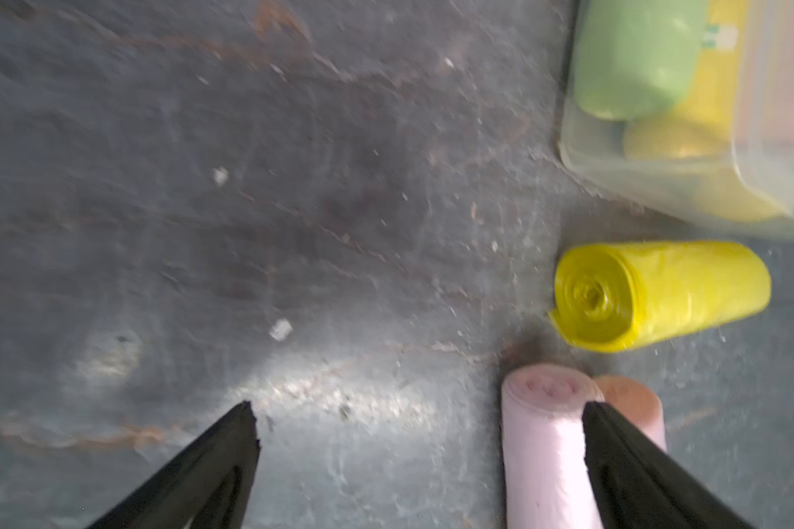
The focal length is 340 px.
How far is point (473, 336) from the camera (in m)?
0.17
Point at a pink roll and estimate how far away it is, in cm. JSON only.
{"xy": [546, 393], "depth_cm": 15.8}
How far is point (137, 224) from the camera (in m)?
0.11
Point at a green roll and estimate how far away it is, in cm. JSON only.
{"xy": [646, 6], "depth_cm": 14.2}
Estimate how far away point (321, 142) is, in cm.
13.5
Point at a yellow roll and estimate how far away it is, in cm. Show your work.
Pixel: (636, 293)
Edge pixels: (658, 242), (662, 339)
Span in pixels = √((662 − 658)² + (339 − 242)²) = 97 px
Actual span ≈ 4.6 cm
Depth = focal length × actual span ÷ span in pixels = 340 × 4.6 ÷ 97 = 16.1 cm
